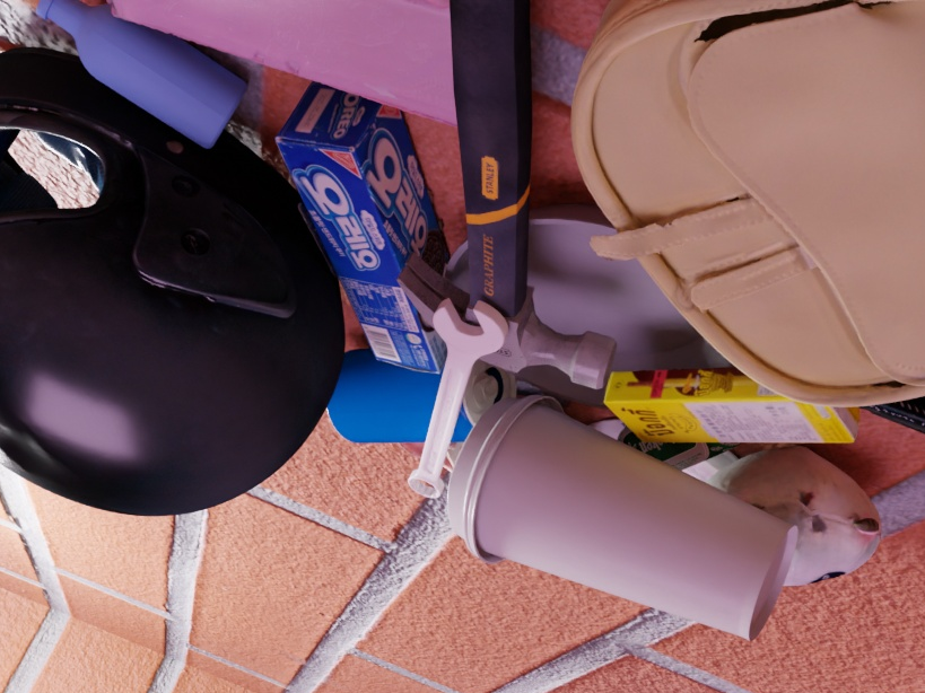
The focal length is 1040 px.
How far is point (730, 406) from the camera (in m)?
0.654
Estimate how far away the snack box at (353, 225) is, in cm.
68.8
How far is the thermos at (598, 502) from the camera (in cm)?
72.9
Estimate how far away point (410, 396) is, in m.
0.788
